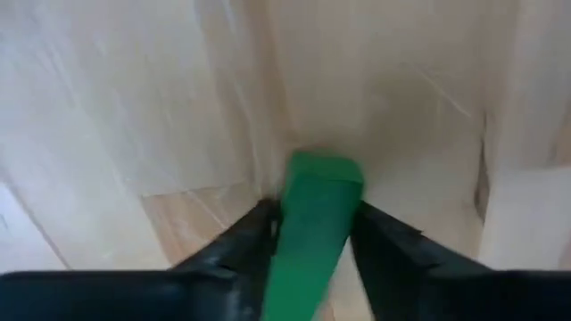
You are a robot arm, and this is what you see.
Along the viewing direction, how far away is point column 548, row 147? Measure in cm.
9.0 centimeters
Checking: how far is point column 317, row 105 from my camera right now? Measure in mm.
84 millimeters
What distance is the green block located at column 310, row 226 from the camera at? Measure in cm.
9.1 centimeters
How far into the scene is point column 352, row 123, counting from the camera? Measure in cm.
8.7 centimeters
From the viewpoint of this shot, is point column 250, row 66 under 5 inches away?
Yes
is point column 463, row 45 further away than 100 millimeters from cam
No
